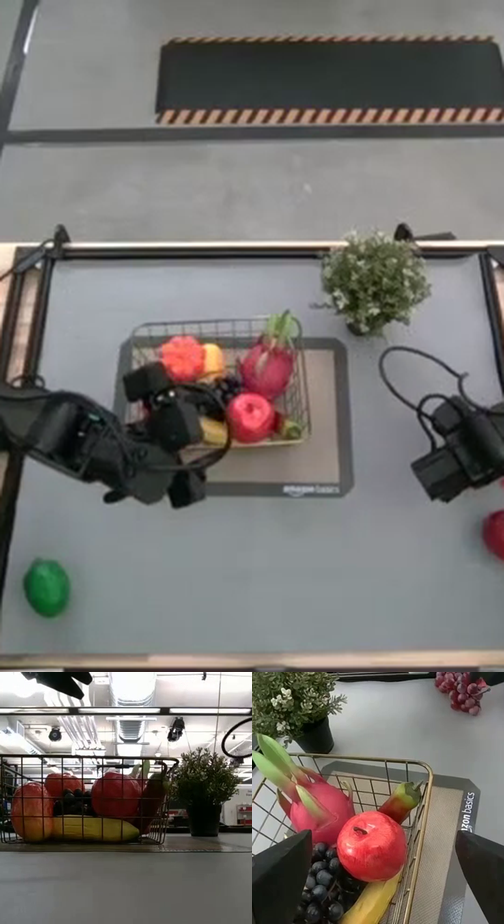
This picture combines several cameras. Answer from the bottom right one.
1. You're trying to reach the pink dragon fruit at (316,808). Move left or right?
left
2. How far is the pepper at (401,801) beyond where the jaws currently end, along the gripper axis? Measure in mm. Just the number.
151
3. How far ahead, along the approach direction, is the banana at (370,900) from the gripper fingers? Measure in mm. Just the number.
117
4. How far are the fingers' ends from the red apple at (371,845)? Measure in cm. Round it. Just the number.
13
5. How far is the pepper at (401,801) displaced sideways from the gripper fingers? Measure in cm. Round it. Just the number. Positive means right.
3
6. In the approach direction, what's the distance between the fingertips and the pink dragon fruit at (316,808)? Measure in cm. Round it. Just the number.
16
